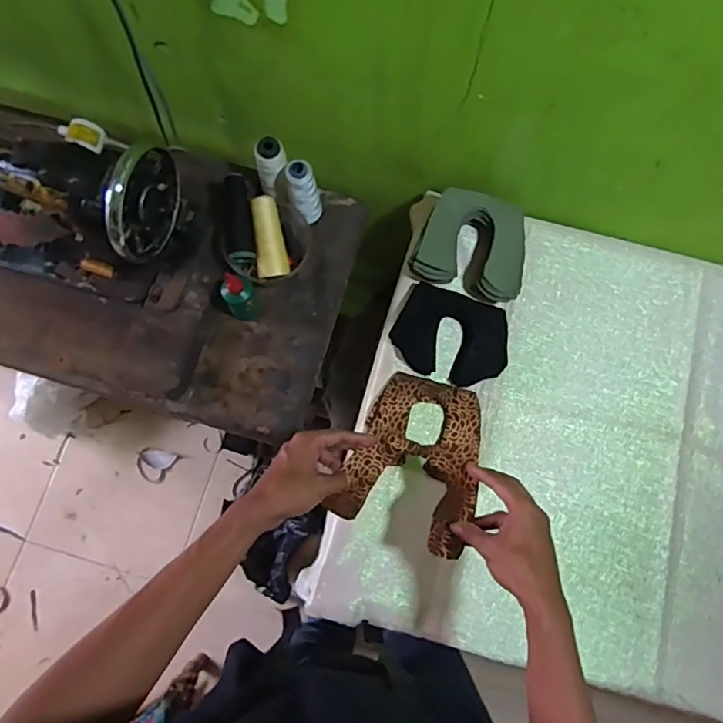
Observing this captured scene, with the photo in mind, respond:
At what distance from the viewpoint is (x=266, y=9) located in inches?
23.38

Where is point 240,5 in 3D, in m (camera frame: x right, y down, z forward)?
(-0.132, -0.390, 0.603)

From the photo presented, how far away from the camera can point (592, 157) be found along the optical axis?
665 mm

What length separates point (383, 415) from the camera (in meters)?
0.73

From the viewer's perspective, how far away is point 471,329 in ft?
2.45

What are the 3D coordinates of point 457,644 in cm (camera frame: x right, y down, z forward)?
(12.2, 35.5, 68.7)

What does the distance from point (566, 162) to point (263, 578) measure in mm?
1171

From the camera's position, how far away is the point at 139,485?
145.8cm

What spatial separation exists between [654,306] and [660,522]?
0.985ft

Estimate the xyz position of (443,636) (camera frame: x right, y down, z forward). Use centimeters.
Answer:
(10.5, 34.6, 69.1)

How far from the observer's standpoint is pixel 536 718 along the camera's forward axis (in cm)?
44.7

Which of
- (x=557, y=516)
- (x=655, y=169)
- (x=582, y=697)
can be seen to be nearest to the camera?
(x=582, y=697)

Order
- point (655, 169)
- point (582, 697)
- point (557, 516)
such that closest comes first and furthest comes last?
point (582, 697)
point (655, 169)
point (557, 516)

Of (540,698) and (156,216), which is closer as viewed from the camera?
(540,698)

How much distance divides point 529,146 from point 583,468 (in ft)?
1.40

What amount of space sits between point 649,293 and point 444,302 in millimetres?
306

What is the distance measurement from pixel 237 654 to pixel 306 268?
498mm

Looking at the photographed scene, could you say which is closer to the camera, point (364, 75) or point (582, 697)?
point (582, 697)

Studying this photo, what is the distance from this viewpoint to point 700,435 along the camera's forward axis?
74.5cm

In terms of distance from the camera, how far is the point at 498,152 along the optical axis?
2.332ft

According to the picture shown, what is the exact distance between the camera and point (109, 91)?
0.85 metres

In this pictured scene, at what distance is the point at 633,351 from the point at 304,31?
0.59 m

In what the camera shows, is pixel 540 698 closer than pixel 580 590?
Yes
